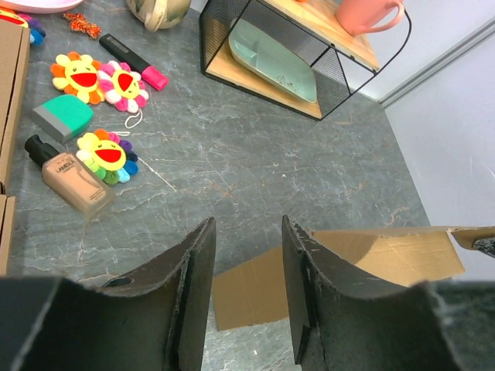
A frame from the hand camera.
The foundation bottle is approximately 1.6 inches in width.
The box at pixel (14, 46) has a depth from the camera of 11.5 inches.
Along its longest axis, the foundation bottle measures 3.9 inches.
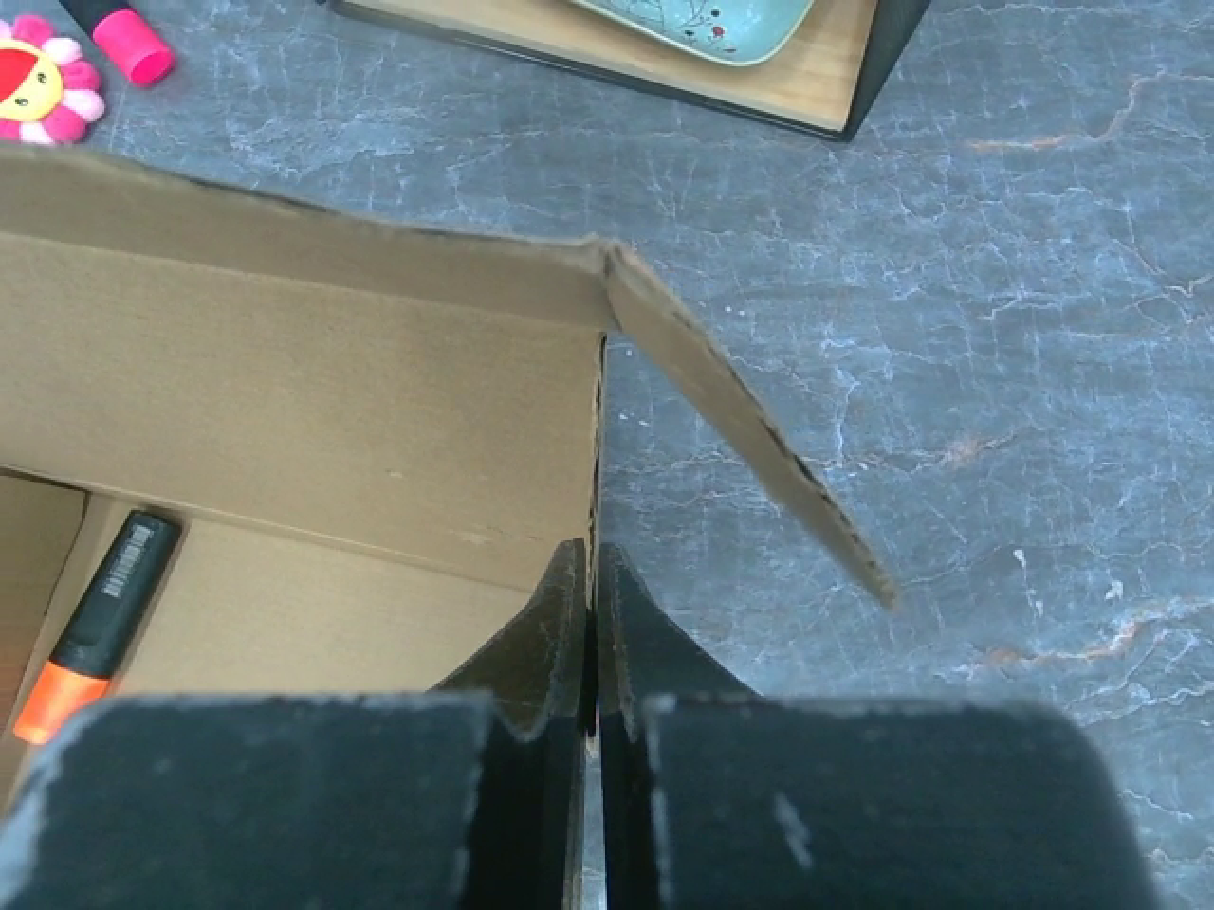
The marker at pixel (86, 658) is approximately 1.0 inches in width.
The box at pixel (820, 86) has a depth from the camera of 15.0 inches.
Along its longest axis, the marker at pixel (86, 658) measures 4.3 inches.
